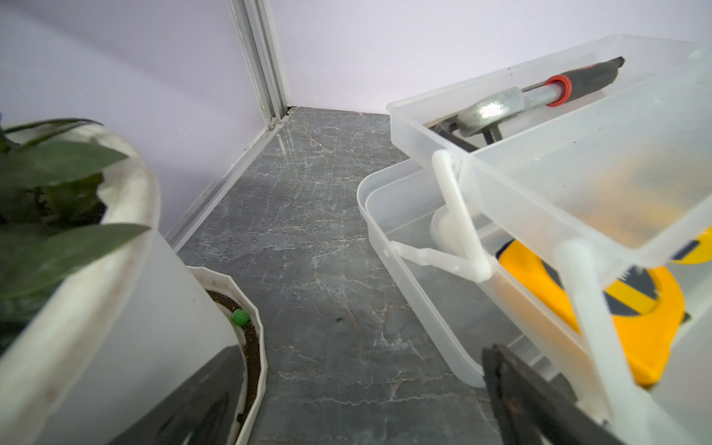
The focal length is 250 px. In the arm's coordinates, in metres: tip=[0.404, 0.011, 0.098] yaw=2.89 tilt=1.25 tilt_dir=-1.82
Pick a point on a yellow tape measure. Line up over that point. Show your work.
Yellow tape measure: at (646, 302)
Where the gripper would land: (361, 408)
Error right in the image: about 0.111 m
Error up in the image: about 0.015 m
Image right, in the arm's axes = (cos(yaw), sin(yaw)) = (cos(2.89), sin(2.89)) = (-0.969, 0.249)
Image up, in the arm's axes = (-sin(yaw), cos(yaw)) = (-0.249, -0.969)
Move = error right * image right + error up * image up = 0.111 * (-0.969, 0.249) + 0.015 * (-0.249, -0.969) = (-0.111, 0.013) m
New position = tip + move = (0.404, 0.011) + (-0.111, 0.013) = (0.293, 0.024) m
Distance to move = sqrt((-0.111)^2 + 0.013^2) = 0.112 m
Lined up before the move (within 0.02 m)? 0.112 >= 0.02, so no
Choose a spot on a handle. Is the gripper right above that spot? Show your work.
Handle: at (582, 81)
Where the gripper would land: (361, 408)
Error right in the image: about 0.142 m
Error up in the image: about 0.136 m
Image right, in the arm's axes = (cos(yaw), sin(yaw)) = (cos(2.89), sin(2.89)) = (-0.969, 0.249)
Image up, in the arm's axes = (-sin(yaw), cos(yaw)) = (-0.249, -0.969)
Move = error right * image right + error up * image up = 0.142 * (-0.969, 0.249) + 0.136 * (-0.249, -0.969) = (-0.171, -0.096) m
New position = tip + move = (0.404, 0.011) + (-0.171, -0.096) = (0.233, -0.085) m
Distance to move = sqrt((-0.171)^2 + (-0.096)^2) = 0.196 m
Lined up (within 0.02 m)? 0.196 >= 0.02, so no
